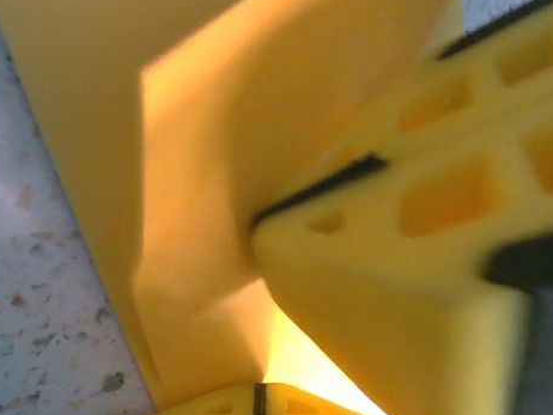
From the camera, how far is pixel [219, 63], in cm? Depth: 7.0 cm.
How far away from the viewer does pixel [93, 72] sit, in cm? I'd estimate 6.1 cm.
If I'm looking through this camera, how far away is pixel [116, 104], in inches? 2.5 in.
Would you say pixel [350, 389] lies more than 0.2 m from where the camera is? no
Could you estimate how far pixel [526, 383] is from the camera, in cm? It's about 4.1 cm away.
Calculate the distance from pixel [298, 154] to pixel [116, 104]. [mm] About 33 mm, straight-line.
